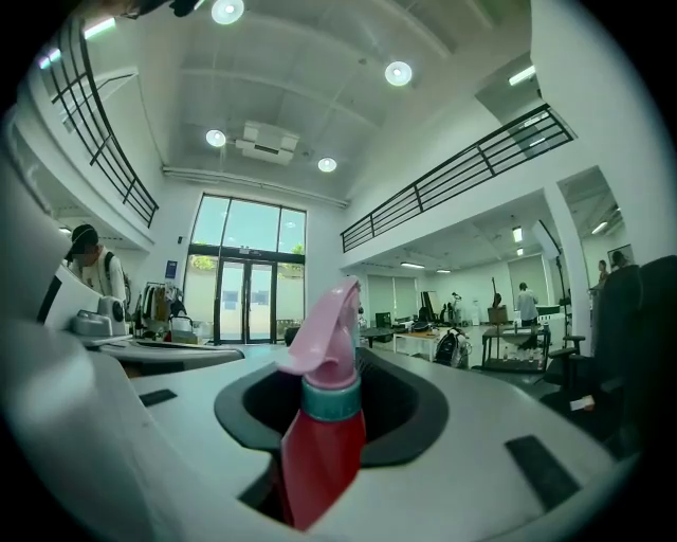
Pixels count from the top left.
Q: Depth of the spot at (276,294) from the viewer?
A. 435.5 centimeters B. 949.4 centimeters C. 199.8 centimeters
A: A.
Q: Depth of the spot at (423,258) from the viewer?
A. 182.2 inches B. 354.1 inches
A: A.
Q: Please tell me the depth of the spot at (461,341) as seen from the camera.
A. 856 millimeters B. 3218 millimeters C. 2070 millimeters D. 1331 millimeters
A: C.
